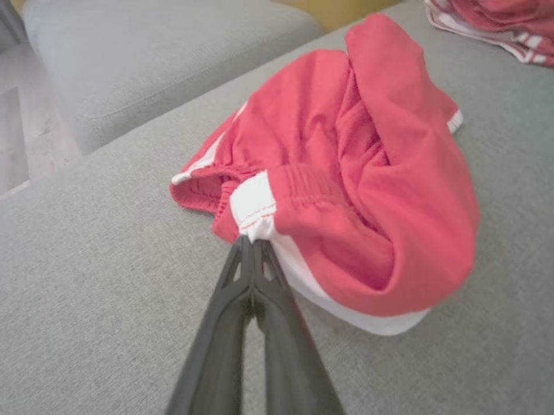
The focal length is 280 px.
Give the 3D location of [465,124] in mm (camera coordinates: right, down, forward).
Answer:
(155, -68, 246)

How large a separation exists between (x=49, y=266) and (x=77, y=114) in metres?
0.394

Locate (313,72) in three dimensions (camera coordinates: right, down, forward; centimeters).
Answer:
(3.0, -11.1, 23.9)

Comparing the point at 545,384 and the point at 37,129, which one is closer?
the point at 545,384

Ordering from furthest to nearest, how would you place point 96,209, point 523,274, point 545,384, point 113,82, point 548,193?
point 113,82
point 96,209
point 548,193
point 523,274
point 545,384

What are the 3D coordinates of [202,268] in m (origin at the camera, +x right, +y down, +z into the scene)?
(-0.050, 0.041, 0.185)

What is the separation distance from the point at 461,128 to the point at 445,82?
0.071 m

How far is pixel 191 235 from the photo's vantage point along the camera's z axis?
0.668ft

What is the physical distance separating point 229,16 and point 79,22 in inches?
22.19

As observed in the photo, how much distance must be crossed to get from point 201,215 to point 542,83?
33.1 centimetres

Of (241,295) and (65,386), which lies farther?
(65,386)

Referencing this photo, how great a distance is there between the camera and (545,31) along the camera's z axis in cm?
28.3

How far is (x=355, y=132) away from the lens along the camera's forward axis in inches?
7.98

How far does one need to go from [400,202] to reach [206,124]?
235 millimetres

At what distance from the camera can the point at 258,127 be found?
0.731ft

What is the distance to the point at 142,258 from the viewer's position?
19.7 cm

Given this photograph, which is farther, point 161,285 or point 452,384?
point 161,285

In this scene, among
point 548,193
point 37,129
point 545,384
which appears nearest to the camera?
point 545,384

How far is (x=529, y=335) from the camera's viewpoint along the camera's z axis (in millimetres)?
151

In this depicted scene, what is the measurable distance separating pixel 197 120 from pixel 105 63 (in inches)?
15.28

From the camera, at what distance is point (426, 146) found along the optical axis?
149mm

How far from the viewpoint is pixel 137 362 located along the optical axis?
0.152 metres

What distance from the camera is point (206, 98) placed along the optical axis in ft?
1.177
